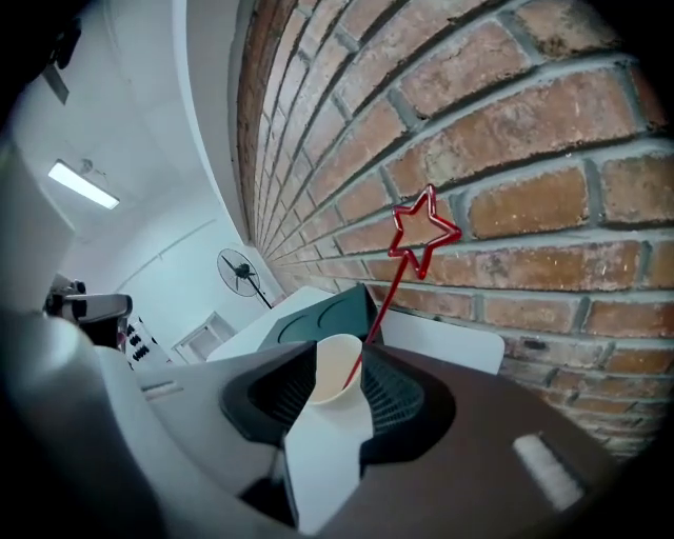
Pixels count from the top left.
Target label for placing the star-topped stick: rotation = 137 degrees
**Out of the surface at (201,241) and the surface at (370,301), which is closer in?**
The surface at (370,301)

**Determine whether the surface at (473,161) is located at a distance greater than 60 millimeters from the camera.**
Yep

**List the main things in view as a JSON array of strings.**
["brick wall", "star-topped stick", "cup-like container", "gripper", "fan", "ceiling light"]

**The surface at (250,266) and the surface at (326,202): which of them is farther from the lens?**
The surface at (250,266)

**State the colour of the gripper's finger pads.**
Black

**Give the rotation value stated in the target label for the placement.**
137 degrees

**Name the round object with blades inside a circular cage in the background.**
A fan

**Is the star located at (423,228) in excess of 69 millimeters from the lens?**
Yep

